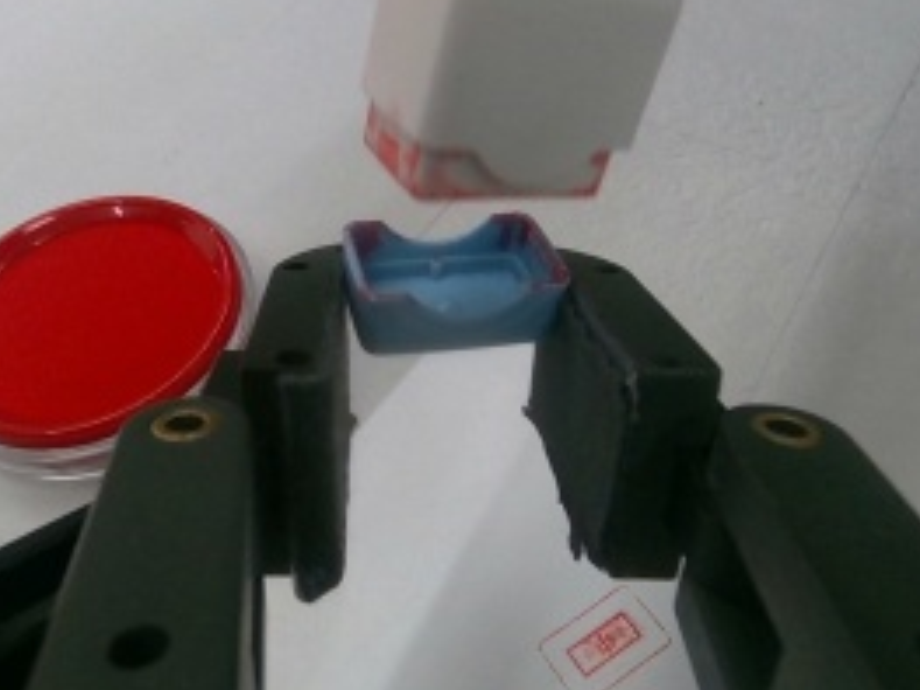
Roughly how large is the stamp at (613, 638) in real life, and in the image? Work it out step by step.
Real size ≈ 2.2 cm
Opposite edges: (558, 678), (649, 613)
Size in the image = √((649 - 558)² + (678 - 613)²) = 112 px
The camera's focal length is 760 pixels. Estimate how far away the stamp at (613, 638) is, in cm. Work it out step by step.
Depth = focal length × real size / size in the image = 760 × 2.2 / 112 = 14.9 cm
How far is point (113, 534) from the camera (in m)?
0.06
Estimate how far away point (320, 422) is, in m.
0.08
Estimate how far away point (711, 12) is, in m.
0.26
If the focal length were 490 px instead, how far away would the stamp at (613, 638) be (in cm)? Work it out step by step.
Depth = focal length × real size / size in the image = 490 × 2.2 / 112 = 9.6 cm
